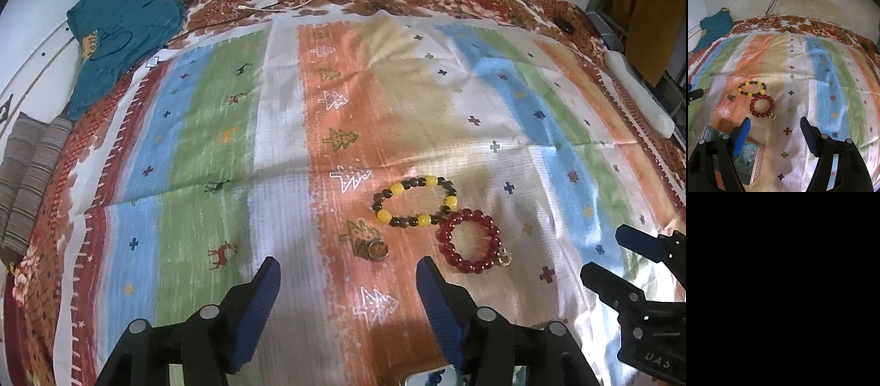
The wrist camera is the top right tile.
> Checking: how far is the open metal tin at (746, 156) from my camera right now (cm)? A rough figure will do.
17 cm
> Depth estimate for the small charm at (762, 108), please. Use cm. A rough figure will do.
25 cm
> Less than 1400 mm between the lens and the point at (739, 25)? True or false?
True
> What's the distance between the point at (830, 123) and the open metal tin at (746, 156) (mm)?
239 mm
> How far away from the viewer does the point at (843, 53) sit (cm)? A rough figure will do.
43 cm
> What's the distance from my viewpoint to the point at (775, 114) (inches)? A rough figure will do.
9 in
